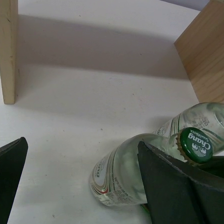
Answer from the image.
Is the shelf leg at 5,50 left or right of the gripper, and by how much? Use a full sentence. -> Taken left-right from the claw, the shelf leg at 5,50 is located 0.08 m left.
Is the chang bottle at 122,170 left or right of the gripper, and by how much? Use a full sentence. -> Taken left-right from the claw, the chang bottle at 122,170 is located 0.04 m right.
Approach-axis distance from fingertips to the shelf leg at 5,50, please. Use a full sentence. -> For the fingertips to be even with the shelf leg at 5,50, the arm must advance 0.10 m.
